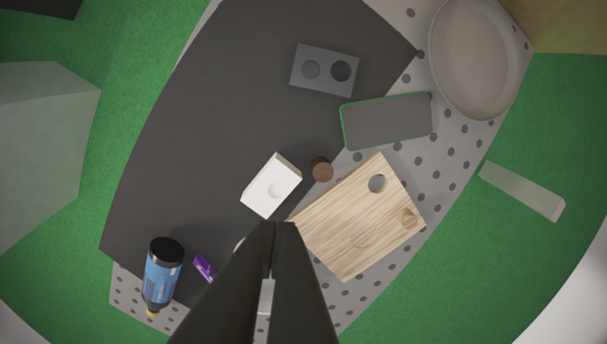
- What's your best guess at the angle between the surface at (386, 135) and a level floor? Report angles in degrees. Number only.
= 0
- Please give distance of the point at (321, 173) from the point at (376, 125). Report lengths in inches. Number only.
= 4.4
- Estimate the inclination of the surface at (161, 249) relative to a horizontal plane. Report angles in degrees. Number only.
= 90
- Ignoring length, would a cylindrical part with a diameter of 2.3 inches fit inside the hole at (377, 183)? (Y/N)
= N
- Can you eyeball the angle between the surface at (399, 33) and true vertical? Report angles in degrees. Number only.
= 88
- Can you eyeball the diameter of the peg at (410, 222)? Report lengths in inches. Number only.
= 1.1
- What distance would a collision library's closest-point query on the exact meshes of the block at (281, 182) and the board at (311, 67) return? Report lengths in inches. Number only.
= 4.0
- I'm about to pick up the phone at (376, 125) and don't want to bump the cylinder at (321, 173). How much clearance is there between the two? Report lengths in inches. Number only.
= 1.3
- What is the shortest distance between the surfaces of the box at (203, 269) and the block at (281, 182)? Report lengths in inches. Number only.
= 6.1
